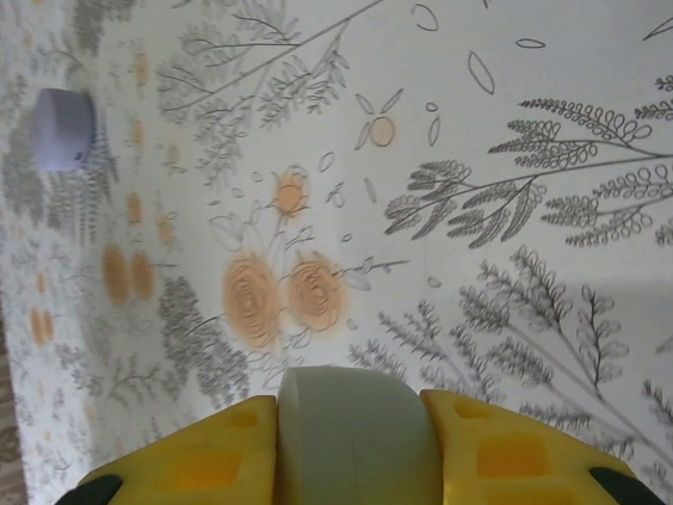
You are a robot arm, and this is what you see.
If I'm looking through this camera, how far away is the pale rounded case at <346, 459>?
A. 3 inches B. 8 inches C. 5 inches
A.
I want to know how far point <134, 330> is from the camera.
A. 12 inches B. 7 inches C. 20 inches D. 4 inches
A.
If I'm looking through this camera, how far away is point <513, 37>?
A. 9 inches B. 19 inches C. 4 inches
C.
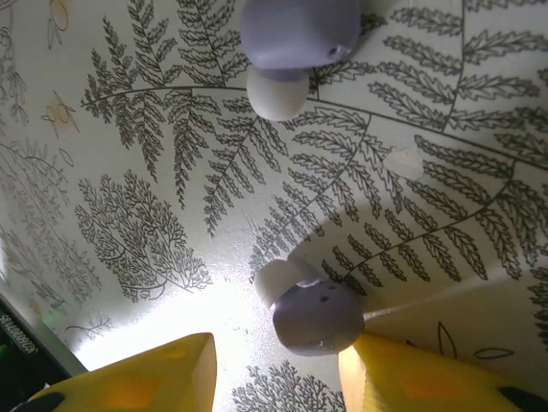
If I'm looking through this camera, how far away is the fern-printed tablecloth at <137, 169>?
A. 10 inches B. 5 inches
B.
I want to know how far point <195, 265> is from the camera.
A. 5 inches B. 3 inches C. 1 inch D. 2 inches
A.
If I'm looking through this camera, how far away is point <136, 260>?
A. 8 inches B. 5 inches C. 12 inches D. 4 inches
B.
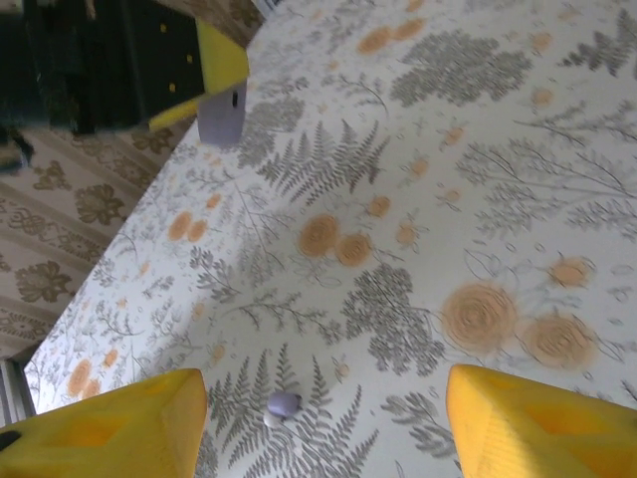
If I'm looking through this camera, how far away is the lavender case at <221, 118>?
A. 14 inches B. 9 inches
B.
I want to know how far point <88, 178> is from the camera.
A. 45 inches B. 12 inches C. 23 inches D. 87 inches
C.
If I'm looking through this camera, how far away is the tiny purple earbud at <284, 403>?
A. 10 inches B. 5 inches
A.
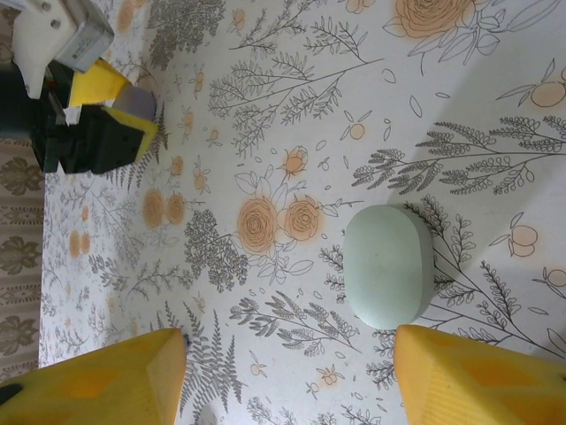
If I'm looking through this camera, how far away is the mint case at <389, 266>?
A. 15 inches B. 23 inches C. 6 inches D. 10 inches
C.
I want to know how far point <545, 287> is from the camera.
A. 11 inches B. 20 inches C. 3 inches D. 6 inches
D.
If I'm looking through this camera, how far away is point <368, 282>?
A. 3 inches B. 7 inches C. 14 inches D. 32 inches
B.
